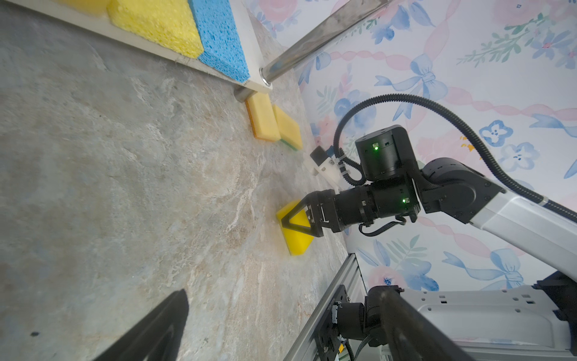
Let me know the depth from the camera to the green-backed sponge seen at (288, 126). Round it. 20 inches
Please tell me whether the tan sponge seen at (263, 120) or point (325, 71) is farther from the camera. point (325, 71)
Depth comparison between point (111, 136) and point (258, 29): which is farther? point (258, 29)
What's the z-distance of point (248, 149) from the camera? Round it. 15 inches
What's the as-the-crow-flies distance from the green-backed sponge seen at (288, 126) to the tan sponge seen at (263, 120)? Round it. 4 inches
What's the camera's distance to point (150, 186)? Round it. 8 inches
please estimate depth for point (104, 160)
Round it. 7 inches
